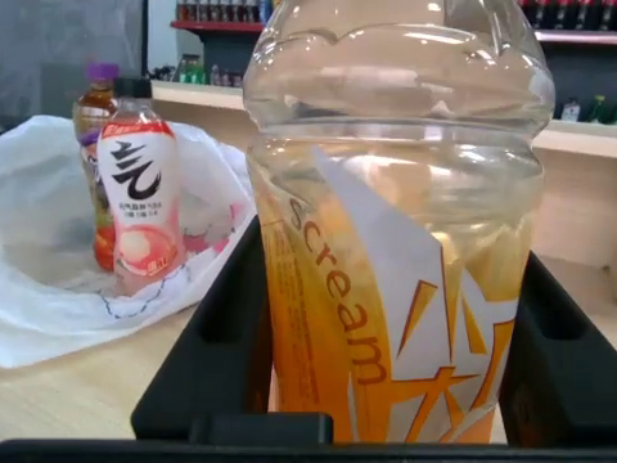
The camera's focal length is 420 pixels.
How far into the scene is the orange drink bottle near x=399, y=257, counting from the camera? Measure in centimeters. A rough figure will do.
Roughly 7 cm.
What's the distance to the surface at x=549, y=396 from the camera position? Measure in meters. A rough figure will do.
Roughly 0.07 m.
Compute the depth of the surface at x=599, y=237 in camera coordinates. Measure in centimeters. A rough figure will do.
Roughly 52 cm.
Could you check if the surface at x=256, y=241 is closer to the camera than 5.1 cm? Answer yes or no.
No.
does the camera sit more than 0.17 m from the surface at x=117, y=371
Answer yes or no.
Yes.
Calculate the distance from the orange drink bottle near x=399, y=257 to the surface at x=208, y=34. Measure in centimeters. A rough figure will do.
Roughly 262 cm.
